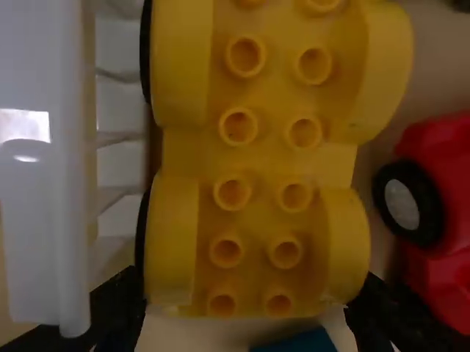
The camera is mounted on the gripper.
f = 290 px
I'm trying to figure out the layout here. Is the bumps @ column 239, row 125 on the left or the right of the red car @ column 455, row 183 in the photo?
Left

On the screen, to get to the bumps @ column 239, row 125, which vertical direction does the red car @ column 455, row 183 need to take?
Up

